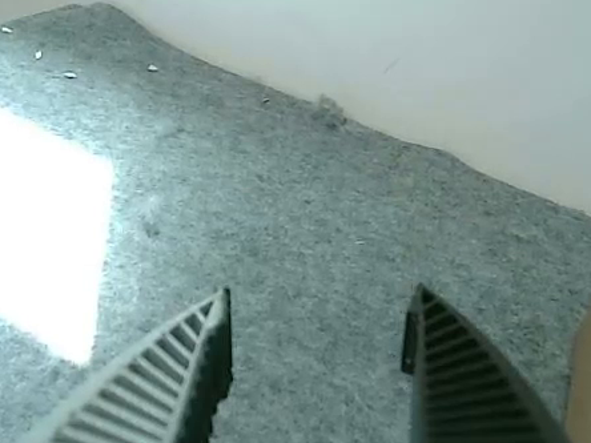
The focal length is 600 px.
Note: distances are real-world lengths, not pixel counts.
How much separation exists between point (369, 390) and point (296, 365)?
3.7cm

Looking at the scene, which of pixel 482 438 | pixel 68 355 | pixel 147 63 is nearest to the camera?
pixel 482 438

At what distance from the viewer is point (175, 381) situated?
0.101 m

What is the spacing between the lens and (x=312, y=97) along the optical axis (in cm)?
52.9

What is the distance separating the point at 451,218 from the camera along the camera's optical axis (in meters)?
0.424

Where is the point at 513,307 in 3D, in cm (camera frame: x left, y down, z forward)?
(-13.0, 5.2, 36.2)

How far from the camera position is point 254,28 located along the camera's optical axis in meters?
0.524

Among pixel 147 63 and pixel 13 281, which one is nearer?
pixel 13 281

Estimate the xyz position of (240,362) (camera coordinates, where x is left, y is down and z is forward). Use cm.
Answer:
(2.7, 6.8, 29.3)

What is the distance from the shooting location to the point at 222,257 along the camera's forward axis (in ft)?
1.148

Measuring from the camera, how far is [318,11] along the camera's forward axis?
48.8cm

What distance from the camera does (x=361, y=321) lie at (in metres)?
0.329

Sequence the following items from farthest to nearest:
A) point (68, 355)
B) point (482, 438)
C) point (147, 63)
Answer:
1. point (147, 63)
2. point (68, 355)
3. point (482, 438)

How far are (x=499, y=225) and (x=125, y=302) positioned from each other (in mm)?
266

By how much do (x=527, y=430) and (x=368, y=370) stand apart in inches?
8.67

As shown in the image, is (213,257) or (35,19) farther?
(35,19)

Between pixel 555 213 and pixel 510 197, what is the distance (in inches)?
1.36

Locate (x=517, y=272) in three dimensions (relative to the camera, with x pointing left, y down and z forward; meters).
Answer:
(-0.144, 0.033, 0.391)

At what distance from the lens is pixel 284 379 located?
290 mm

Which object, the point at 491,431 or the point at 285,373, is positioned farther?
the point at 285,373

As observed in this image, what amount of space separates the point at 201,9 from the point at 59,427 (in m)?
0.505

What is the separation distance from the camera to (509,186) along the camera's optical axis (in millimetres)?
476

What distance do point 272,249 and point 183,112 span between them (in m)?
0.170
